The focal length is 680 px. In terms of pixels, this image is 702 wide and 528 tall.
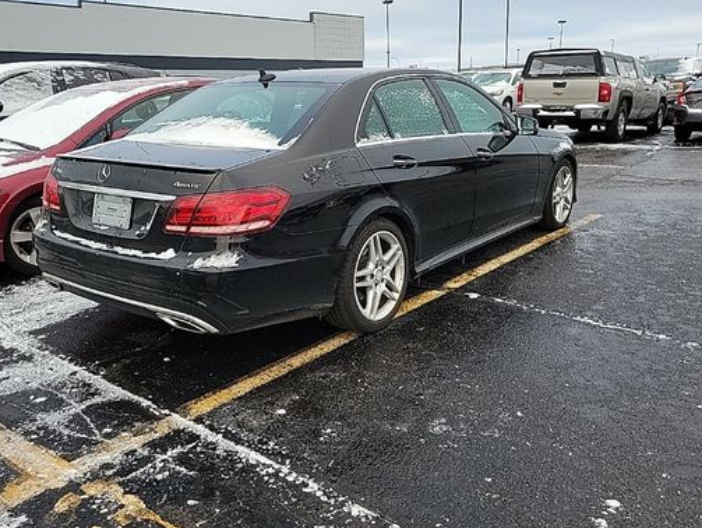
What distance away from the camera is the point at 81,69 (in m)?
6.91

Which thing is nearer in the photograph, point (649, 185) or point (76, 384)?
point (76, 384)

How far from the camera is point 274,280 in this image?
10.8 feet

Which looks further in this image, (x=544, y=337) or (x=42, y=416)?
(x=544, y=337)

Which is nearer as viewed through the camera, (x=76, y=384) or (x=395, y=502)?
(x=395, y=502)

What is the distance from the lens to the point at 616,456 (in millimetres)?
2778

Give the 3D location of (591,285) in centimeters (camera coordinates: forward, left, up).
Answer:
(487, -169, -15)

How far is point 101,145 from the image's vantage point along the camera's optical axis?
3.89 meters

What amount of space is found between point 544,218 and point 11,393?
466 centimetres

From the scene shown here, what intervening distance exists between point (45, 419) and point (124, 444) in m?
0.48

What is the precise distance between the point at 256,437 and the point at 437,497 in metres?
0.83

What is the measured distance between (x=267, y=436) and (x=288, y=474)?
1.00ft

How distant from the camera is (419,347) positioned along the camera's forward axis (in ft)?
12.6

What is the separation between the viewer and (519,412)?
10.2ft

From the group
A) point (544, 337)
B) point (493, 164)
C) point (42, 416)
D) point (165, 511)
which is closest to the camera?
point (165, 511)

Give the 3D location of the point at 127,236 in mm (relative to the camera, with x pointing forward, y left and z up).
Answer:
(3310, 1098, 134)

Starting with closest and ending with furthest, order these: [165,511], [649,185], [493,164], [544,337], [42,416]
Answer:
[165,511] < [42,416] < [544,337] < [493,164] < [649,185]

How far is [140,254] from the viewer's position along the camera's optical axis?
10.7 ft

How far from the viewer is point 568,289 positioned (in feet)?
15.7

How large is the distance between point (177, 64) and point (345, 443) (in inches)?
1339

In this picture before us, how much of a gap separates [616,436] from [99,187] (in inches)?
106

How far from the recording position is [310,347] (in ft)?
12.6

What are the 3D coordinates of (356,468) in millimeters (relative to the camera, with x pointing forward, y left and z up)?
(2704, -21, -801)
